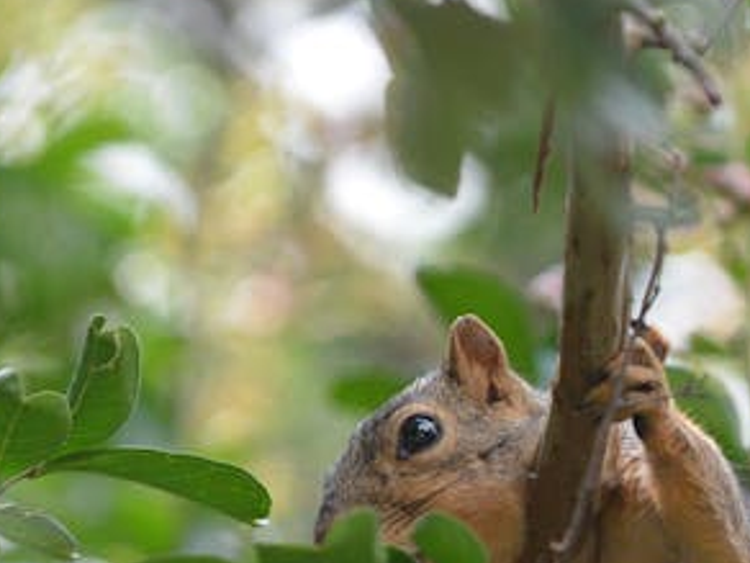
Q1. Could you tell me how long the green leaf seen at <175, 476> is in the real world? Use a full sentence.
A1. In the real world, the longest dimension of the green leaf seen at <175, 476> is about 5.4 centimeters.

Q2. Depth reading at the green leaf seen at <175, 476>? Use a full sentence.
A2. The green leaf seen at <175, 476> appears at a camera distance of 94.1 centimeters.

